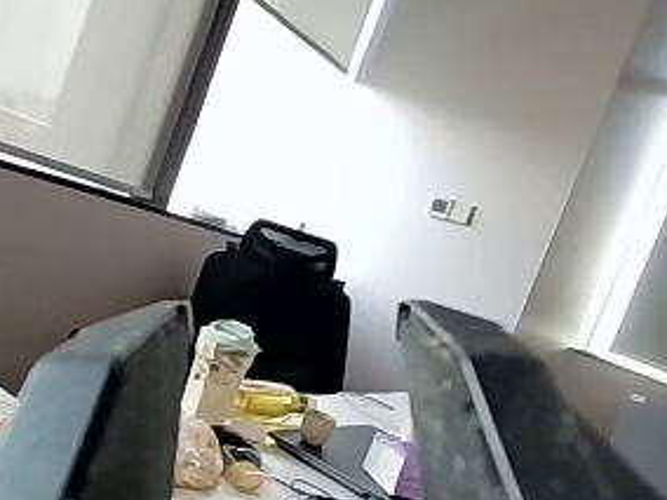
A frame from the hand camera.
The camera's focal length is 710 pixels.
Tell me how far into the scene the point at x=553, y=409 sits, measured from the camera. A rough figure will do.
approx. 7 centimetres
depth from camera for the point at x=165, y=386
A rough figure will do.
approx. 9 centimetres
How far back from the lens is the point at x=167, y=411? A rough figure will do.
approx. 9 centimetres
